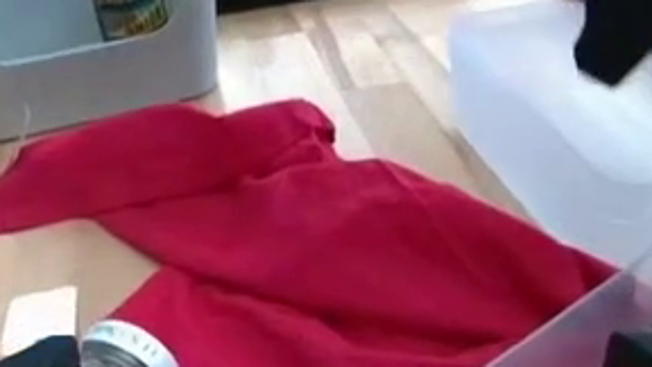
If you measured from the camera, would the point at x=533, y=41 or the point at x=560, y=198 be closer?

Looks like the point at x=560, y=198.

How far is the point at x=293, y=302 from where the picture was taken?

The camera is 13.6 in from the point at x=293, y=302.

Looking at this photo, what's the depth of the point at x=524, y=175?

Around 16.1 in.

